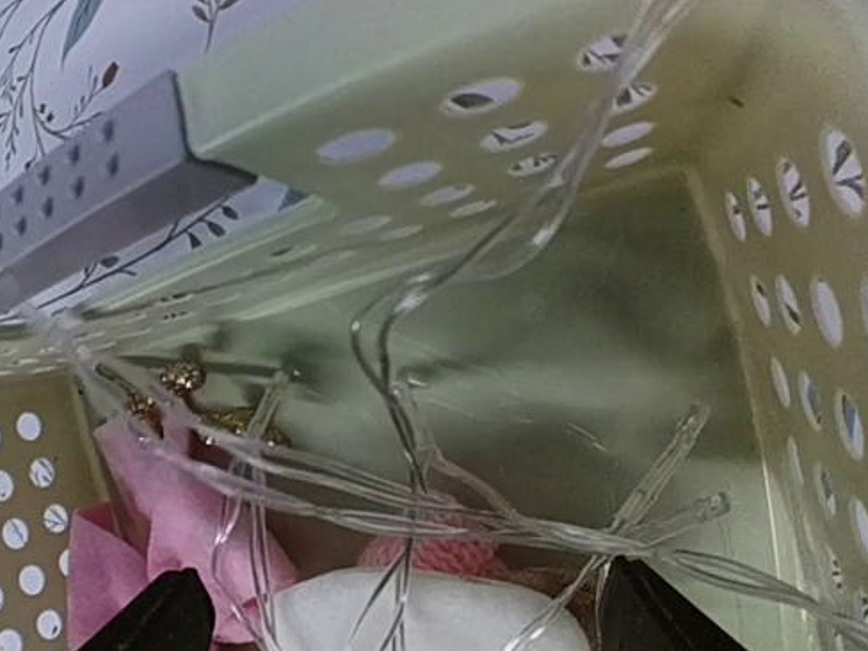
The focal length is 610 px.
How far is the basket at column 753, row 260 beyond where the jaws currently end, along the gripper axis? 0.02 m ahead.
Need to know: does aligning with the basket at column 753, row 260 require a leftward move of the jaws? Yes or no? no
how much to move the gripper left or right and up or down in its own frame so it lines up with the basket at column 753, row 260 Move 0.06 m right and 0.05 m up.
